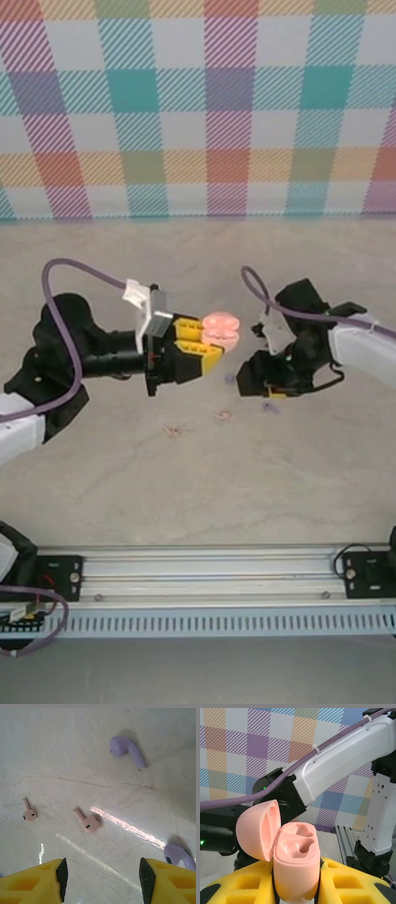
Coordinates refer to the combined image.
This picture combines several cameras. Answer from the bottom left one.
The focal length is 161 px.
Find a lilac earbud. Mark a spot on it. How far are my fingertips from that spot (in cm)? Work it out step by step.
Where the fingertips would meet: at (103, 867), depth ~ 9.3 cm
Lilac earbud: at (127, 749), depth ~ 11.8 cm
Ahead = object depth - fingertip depth = 11.8 - 9.3 = 2.5 cm
Right of the fingertips ~ 1.8 cm
Down from the fingertips ~ -7.7 cm
Straight-line distance = sqrt(ahead**2 + right**2 + down**2) = sqrt(2.5**2 + 1.8**2 + (-7.7)**2) = 8.3 cm
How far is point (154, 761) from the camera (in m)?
0.12
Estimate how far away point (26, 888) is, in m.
0.07
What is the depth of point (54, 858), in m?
0.21
